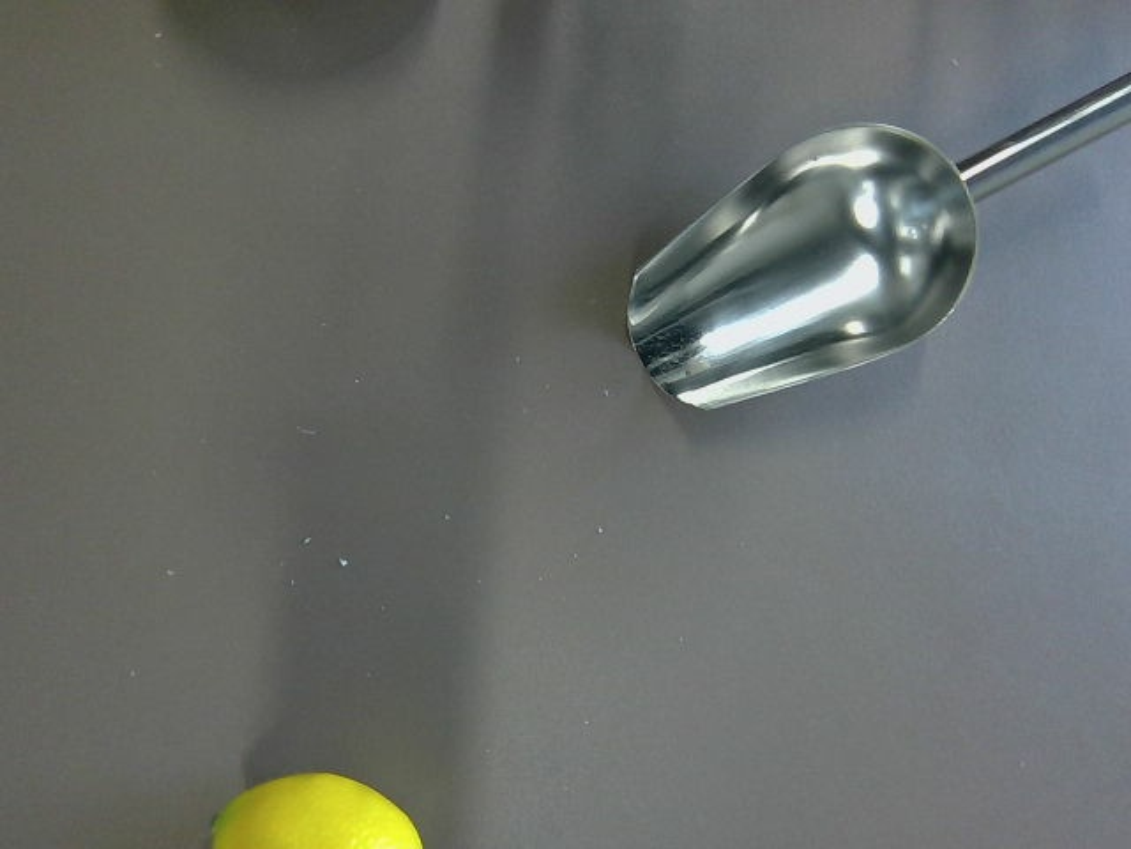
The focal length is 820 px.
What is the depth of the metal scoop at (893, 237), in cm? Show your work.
Real span: about 9.2 cm
Edge pixels: (843, 129), (935, 326)
Span in the image = sqrt((935 - 843)^2 + (326 - 129)^2) = 217 px
Distance from the camera = focal length * real span / span in the image = 820 * 9.2 / 217 = 34.8 cm
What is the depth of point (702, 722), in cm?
37.3
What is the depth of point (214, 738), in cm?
37.4
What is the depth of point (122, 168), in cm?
38.2
